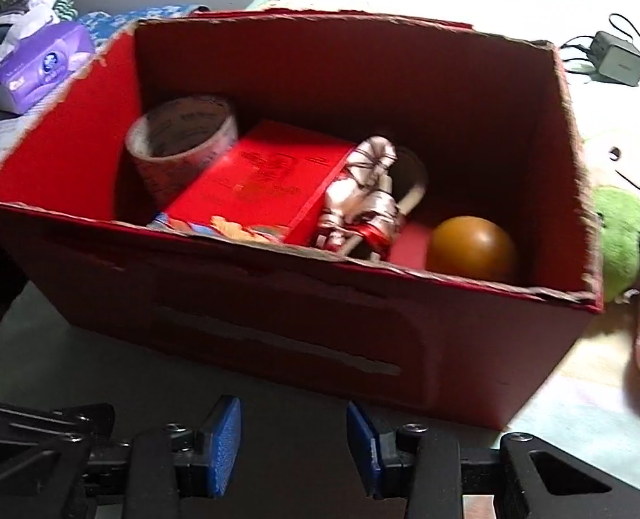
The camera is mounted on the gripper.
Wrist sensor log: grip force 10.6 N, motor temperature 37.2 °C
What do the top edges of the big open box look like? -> They are rough and torn, with bare brown cardboard showing along the rim.
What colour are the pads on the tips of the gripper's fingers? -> The pads on the fingertips are blue.
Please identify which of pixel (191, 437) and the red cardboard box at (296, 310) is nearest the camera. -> pixel (191, 437)
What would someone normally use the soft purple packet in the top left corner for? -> It looks like a pack of tissues, normally used for wiping hands or faces or blowing your nose.
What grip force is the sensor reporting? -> 10.6 N
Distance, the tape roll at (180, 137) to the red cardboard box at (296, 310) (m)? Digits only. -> 0.247
